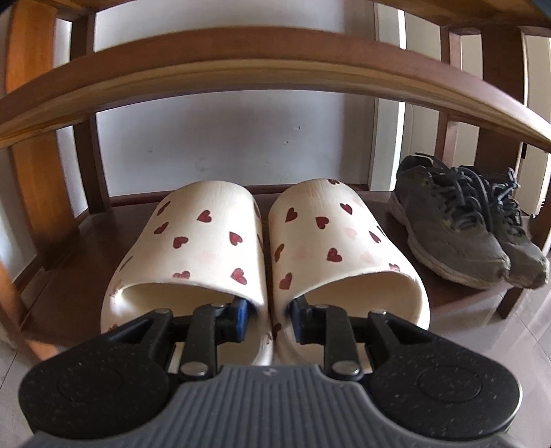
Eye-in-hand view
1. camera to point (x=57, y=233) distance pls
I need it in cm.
25.8 cm
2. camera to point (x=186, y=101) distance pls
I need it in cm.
42.9 cm
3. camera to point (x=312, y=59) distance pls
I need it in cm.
9.4 cm
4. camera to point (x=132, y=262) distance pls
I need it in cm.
12.1 cm
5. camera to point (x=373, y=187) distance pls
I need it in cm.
54.5 cm
